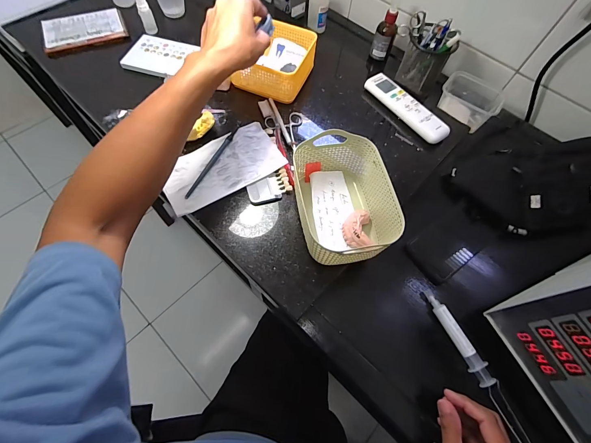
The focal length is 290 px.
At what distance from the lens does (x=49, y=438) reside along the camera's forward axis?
15.9cm

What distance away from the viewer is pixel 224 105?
0.539 meters

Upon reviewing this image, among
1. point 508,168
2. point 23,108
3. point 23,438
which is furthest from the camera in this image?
point 23,108

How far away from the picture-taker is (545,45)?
503mm

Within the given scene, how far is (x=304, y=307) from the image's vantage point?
0.378 m

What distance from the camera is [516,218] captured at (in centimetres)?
44.7

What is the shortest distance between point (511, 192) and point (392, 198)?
215mm

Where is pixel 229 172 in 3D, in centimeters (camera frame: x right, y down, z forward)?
(-10.6, -7.9, 45.9)

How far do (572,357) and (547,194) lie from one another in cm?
23.2

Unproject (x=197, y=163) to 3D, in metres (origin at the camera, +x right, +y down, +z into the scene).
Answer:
(-0.158, -0.093, 0.461)

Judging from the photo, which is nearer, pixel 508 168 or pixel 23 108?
pixel 508 168

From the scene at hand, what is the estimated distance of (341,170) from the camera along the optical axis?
1.482ft

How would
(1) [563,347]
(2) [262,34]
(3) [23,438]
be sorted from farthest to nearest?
(2) [262,34]
(1) [563,347]
(3) [23,438]

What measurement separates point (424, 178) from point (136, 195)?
425 mm

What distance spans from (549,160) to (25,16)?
1.091 m

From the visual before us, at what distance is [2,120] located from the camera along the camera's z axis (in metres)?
1.382

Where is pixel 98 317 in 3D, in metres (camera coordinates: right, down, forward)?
(-0.151, 0.074, 0.220)

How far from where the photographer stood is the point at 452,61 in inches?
24.19

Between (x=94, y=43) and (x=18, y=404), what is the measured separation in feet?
2.185

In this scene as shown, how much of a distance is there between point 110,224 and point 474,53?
70.6 cm

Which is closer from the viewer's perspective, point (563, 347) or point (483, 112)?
point (563, 347)

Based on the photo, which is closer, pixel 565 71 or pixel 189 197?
pixel 189 197

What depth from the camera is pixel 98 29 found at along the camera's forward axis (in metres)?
0.575
